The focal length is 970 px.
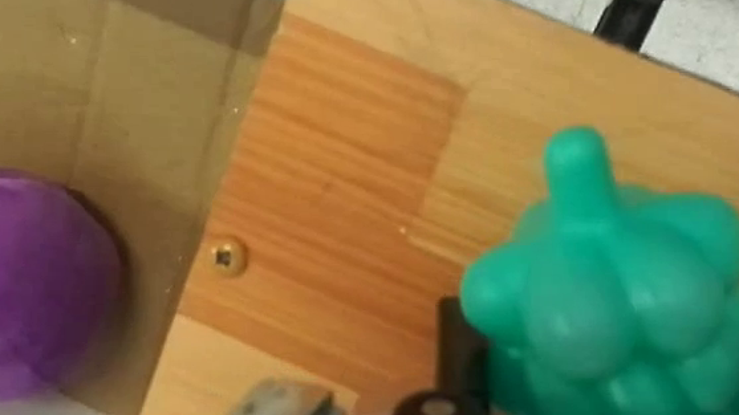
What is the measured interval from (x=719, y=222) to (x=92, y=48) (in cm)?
19.8

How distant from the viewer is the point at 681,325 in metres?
0.13

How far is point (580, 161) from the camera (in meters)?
0.14

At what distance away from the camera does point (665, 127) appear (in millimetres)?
168

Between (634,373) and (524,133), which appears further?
(524,133)

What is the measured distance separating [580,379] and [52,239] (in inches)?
6.80

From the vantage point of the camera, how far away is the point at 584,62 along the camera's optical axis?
0.17 metres

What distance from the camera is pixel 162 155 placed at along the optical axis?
11.39 inches

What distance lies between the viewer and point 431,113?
177mm

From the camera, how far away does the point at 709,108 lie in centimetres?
16.6

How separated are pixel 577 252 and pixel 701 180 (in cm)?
4.1

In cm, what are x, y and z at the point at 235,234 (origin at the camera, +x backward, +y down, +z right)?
(-18.7, 0.5, -2.5)

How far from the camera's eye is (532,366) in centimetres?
14.3

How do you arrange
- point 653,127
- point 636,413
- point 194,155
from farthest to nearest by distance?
point 194,155
point 653,127
point 636,413

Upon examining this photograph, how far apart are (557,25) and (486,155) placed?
0.03 m

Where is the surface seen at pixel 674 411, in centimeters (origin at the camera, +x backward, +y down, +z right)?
(-13.7, 3.0, 4.4)

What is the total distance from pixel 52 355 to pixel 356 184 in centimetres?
12.6

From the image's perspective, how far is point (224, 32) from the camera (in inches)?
10.73

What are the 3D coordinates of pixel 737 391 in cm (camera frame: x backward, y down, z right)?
(-14.2, 2.8, 5.5)

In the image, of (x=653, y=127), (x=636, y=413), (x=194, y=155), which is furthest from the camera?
(x=194, y=155)

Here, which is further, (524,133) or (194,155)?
(194,155)

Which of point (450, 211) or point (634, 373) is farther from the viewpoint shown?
point (450, 211)
